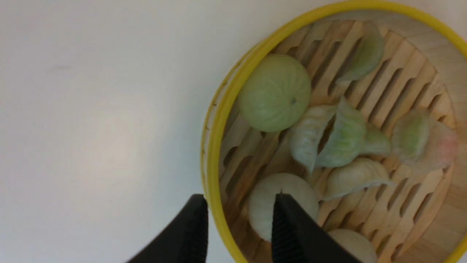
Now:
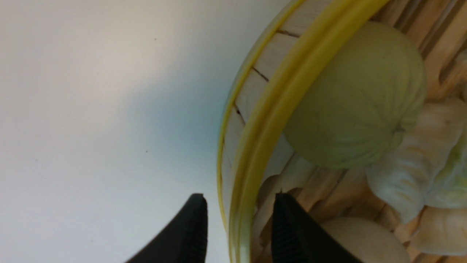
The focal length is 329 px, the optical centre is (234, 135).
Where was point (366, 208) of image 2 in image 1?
[292, 172]
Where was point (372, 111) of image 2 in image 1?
[278, 90]
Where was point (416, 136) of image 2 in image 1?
[312, 118]
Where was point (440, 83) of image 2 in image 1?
[328, 95]
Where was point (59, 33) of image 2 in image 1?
[116, 59]
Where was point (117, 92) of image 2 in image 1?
[144, 95]
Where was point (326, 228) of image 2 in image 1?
[266, 178]
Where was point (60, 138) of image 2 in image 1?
[105, 121]
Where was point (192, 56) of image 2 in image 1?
[189, 77]
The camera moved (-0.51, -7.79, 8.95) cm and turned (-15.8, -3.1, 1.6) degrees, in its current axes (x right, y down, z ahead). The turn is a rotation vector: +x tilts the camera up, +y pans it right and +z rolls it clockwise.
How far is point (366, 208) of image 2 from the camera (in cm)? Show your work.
Match in image 1: (292, 172)
Lens distortion: small
Corrected for the turn = (292, 172) rotated by (15.8, 3.1, -1.6) degrees = (311, 79)
Shift in y = 79 - 208 = -129 px
Pixels from centre = 79 - 135 = -56 px
Depth = (focal length * move down - pixels from centre * move ahead) / shift = (329 * (-7.79) - (-56) * 8.95) / (-129) = (-2562.91 - (-501.2)) / (-129) = -2061.71 / (-129) = 16.0 cm
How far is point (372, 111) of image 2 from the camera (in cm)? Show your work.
Match in image 1: (278, 90)
Lens distortion: small
Corrected for the turn = (278, 90) rotated by (15.8, 3.1, -1.6) degrees = (298, -11)
Shift in y = -11 - 111 = -122 px
Pixels from centre = -11 - 135 = -146 px
Depth = (focal length * move down - pixels from centre * move ahead) / shift = (329 * (-7.79) - (-146) * 8.95) / (-122) = (-2562.91 - (-1306.7)) / (-122) = -1256.21 / (-122) = 10.3 cm
